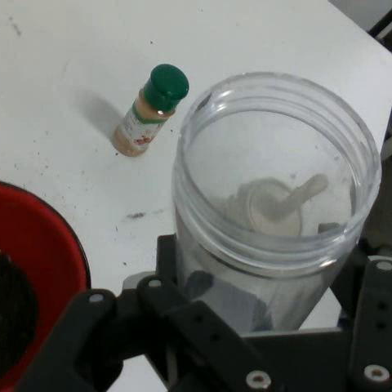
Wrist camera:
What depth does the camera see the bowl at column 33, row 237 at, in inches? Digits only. 14.4
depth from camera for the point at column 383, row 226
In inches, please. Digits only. 59.5
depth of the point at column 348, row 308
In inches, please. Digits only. 6.3
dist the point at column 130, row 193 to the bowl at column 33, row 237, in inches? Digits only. 5.0
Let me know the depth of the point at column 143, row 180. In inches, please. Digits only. 19.1
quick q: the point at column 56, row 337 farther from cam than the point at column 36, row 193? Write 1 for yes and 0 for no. 0
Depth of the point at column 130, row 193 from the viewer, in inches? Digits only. 18.5
